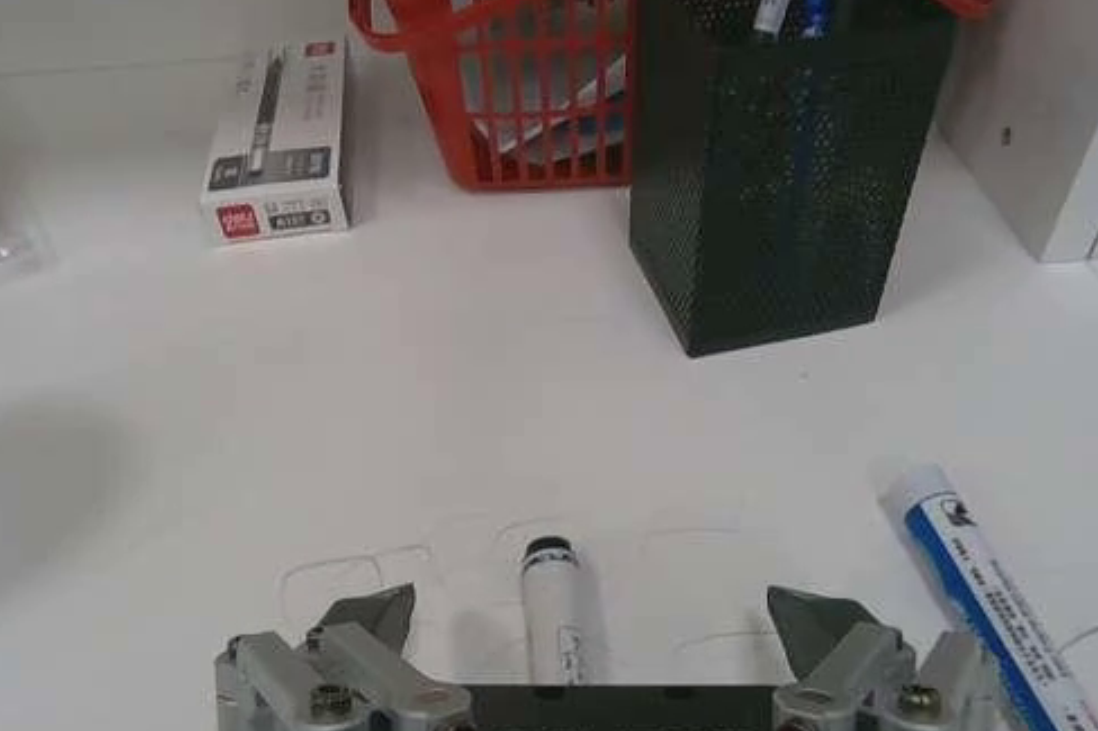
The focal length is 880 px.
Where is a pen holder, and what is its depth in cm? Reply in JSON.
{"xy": [777, 151], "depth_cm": 25.4}
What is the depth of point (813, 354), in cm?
30.5
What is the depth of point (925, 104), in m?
0.25
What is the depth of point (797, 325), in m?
0.31
